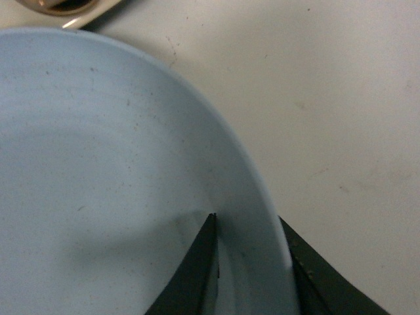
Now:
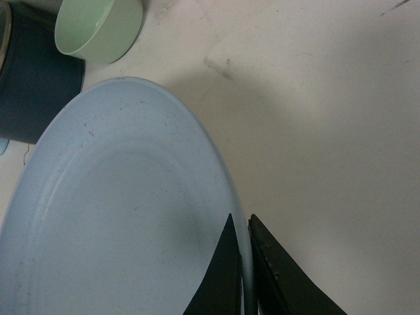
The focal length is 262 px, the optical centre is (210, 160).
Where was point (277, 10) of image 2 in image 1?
out of view
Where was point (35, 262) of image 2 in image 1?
out of view
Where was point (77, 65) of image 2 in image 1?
out of view
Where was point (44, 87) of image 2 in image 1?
out of view
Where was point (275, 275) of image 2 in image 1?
on the gripper
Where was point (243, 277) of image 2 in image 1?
on the gripper
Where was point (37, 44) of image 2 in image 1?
out of view
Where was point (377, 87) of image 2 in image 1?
out of view
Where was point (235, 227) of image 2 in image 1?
on the gripper
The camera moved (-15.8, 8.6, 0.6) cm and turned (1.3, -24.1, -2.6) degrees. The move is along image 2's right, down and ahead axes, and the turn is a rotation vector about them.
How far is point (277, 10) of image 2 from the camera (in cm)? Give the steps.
In image 1: out of view, so can't triangulate
Depth ≈ 20.2 cm
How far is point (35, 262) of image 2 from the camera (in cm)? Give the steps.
In image 1: out of view, so can't triangulate
Depth ≈ 19.1 cm
